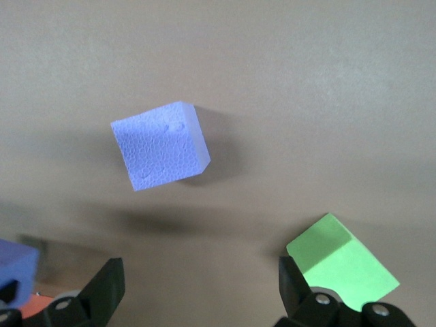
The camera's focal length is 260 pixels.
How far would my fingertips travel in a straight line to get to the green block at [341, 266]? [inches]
It's 4.9 in.

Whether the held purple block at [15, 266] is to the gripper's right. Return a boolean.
False

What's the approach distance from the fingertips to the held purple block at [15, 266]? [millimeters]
Roughly 62 mm ahead of the tips.

